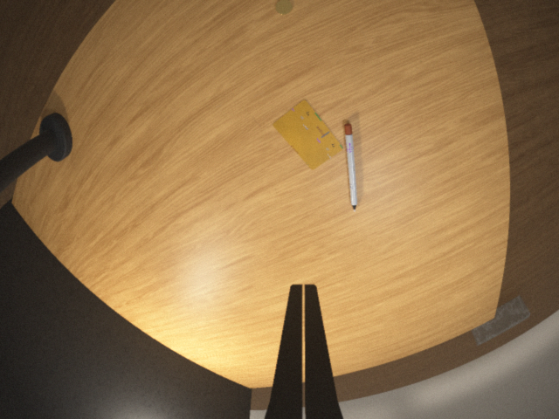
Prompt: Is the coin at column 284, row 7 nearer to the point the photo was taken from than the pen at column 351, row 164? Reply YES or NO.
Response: YES

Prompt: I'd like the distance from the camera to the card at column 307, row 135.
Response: 31.9 cm

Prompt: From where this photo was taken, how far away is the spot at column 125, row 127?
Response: 32.3 cm

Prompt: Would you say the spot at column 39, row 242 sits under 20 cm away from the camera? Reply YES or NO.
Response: NO

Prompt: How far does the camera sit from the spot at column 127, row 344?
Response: 62.8 cm

